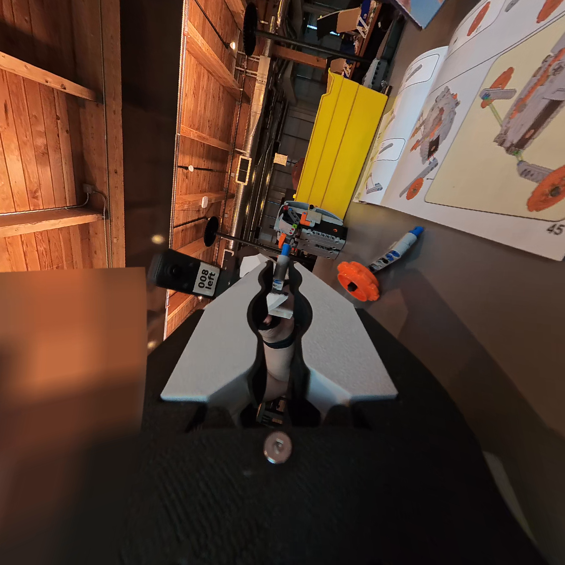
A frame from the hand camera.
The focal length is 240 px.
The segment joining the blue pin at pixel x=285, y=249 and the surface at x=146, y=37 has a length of 348.6 centimeters.
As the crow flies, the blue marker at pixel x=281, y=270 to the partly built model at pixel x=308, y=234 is 26.0 centimeters.
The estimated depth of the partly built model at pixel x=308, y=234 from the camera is 39.0 centimeters.
